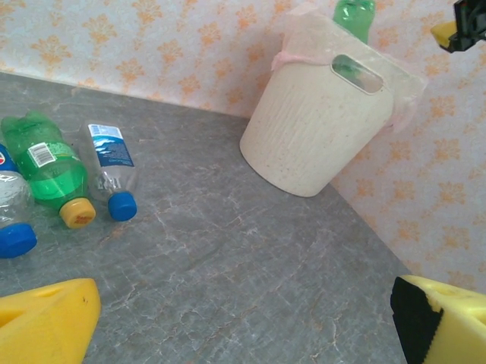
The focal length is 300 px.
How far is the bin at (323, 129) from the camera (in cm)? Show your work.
Physical size ≈ 29.4 cm
Opposite edges: (271, 183), (365, 43)
Size in the image = sqrt((365 - 271)^2 + (183 - 43)^2) = 169 px
Distance from the camera = focal length * physical size / size in the image = 300 * 29.4 / 169 = 52.2 cm
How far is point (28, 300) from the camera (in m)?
0.08
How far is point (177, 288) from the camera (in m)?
0.34
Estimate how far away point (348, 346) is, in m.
0.39
